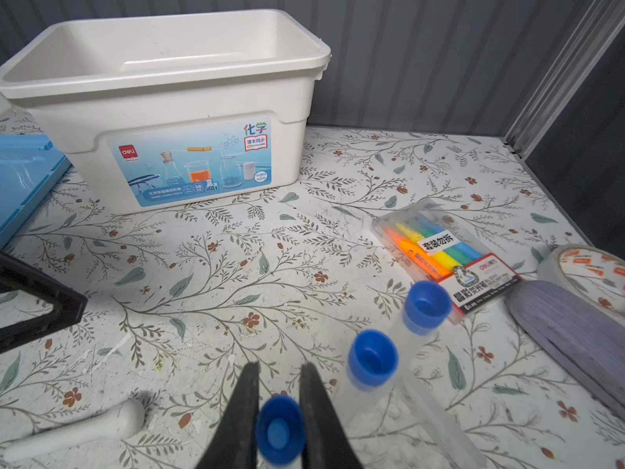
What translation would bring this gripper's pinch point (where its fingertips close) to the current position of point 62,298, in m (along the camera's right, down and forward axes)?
(-0.124, -0.015, 0.034)

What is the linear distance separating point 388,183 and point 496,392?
272 millimetres

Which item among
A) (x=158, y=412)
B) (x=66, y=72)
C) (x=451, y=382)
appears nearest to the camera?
(x=158, y=412)

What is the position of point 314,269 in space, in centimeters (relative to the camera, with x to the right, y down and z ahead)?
(0.0, 3.8, 31.3)

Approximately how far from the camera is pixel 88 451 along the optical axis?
185 mm

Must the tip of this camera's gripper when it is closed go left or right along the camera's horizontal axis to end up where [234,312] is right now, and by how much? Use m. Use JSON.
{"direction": "left", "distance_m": 0.069}

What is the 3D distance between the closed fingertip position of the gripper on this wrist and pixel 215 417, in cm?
16.3

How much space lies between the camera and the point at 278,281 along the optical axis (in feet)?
0.976

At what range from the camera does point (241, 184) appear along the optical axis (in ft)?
1.185

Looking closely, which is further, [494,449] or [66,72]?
[66,72]

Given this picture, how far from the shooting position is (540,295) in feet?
0.922

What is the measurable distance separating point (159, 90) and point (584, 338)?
0.429 metres

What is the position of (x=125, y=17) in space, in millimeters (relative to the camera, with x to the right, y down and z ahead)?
(-336, -368, 427)

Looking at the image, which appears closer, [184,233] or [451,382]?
[451,382]

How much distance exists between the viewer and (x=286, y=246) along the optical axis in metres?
0.330

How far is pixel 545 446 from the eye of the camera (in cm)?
23.1

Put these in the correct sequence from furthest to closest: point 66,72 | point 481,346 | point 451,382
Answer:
point 66,72
point 481,346
point 451,382

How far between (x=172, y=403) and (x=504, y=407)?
0.914ft

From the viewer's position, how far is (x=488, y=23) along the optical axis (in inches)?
17.95

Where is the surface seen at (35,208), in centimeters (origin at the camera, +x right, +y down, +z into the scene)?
(-39.5, -3.5, 32.8)

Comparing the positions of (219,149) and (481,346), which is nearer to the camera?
(481,346)

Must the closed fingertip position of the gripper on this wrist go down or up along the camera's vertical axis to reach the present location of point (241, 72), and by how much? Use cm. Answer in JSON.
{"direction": "up", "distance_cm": 19.6}

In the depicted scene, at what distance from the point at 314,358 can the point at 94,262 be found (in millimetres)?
275

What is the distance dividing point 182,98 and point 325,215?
0.718 ft

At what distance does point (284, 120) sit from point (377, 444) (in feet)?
1.017

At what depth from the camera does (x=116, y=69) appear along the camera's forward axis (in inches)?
14.56

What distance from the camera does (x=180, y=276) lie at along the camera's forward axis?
28.7 cm
